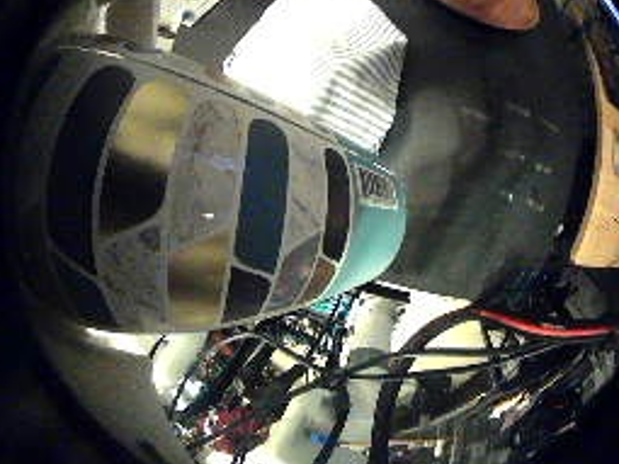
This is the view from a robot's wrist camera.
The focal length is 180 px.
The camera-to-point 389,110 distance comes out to 18 cm.
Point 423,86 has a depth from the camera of 18 cm.
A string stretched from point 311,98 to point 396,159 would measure 15 cm.
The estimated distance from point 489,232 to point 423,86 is 26 cm.
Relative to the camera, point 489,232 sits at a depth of 21 cm.
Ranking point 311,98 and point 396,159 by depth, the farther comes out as point 396,159.
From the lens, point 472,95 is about 15 cm away.
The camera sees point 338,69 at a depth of 15 cm.
